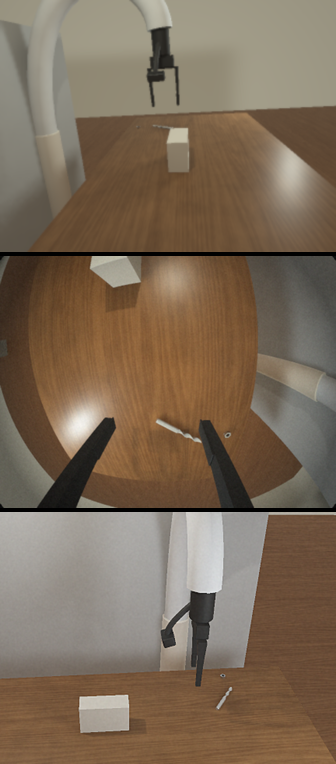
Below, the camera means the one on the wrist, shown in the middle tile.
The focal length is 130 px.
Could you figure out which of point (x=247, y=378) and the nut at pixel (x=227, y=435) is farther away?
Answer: nut at pixel (x=227, y=435)
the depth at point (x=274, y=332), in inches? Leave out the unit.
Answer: 15.5
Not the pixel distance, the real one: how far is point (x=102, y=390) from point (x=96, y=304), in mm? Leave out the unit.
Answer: 149
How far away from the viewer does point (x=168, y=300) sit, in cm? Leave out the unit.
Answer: 16.2
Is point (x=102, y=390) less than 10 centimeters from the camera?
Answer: no
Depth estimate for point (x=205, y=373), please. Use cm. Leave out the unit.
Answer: 19.5
